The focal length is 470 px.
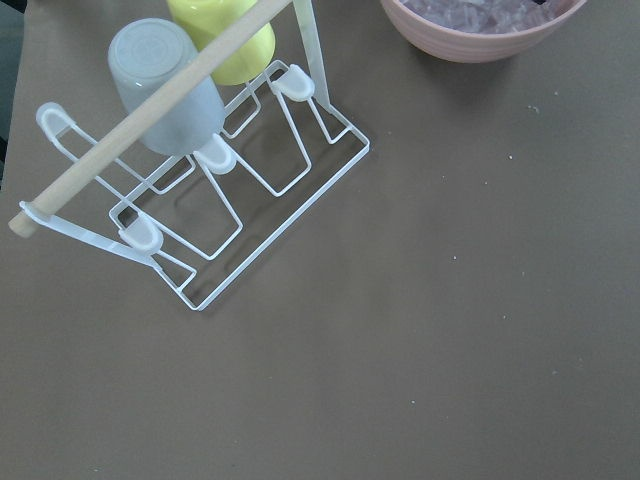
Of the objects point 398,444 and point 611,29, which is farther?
point 611,29

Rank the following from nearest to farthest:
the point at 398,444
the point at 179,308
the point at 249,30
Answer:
1. the point at 249,30
2. the point at 398,444
3. the point at 179,308

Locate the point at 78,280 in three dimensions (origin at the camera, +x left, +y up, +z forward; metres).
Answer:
(0.232, -0.036, 0.446)

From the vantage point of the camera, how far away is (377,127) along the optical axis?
452 mm

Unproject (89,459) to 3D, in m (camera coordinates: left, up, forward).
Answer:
(0.205, -0.193, 0.412)

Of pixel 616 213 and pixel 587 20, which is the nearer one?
pixel 616 213

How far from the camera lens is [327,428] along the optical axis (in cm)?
40.1

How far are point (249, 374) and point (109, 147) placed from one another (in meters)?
0.235

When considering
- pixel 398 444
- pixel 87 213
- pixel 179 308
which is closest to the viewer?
pixel 398 444

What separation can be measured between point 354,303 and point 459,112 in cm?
21.0

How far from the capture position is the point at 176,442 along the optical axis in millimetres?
409

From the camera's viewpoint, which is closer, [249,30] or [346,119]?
[249,30]

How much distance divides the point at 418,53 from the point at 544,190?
18.2 centimetres

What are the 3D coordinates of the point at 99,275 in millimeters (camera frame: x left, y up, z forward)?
(212, -31, 446)

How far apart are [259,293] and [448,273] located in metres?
0.173

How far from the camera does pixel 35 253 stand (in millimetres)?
455

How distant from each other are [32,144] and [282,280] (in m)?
0.300

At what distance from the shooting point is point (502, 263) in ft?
1.367

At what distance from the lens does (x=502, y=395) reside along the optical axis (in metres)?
0.395

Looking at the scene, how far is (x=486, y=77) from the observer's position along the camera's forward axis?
0.454 metres

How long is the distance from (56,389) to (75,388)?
0.018m

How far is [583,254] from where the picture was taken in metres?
0.413

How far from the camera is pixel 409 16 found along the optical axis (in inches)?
14.90
